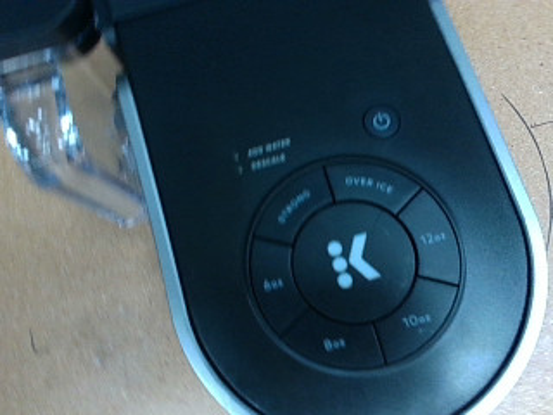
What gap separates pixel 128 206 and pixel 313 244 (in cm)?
16.2

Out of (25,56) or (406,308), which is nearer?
(406,308)

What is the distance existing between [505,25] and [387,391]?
1.507ft

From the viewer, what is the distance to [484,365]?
0.160m

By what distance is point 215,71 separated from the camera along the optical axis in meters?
0.184

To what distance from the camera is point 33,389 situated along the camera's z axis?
457 millimetres

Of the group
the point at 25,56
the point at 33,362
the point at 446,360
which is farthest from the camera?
the point at 33,362

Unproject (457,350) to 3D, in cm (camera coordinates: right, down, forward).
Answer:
(5.2, 4.3, 16.1)

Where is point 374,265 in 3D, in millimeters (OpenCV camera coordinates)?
(28, 18, 166)

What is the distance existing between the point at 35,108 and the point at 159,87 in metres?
0.069

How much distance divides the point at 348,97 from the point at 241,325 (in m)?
0.084

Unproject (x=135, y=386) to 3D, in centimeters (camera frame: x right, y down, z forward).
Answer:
(-12.8, 15.3, 45.6)

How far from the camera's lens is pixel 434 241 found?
0.167 meters

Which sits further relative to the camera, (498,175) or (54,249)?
(54,249)

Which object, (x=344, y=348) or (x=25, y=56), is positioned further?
(x=25, y=56)

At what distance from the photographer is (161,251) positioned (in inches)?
6.74

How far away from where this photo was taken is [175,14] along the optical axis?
0.190 m

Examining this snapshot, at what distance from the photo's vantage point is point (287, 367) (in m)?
0.161

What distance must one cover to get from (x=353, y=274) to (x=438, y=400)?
4.4cm

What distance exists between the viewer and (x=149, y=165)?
178 mm

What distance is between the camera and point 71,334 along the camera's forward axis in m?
0.466

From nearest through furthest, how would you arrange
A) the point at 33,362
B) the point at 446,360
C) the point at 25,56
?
the point at 446,360
the point at 25,56
the point at 33,362

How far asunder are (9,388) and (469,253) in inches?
17.23
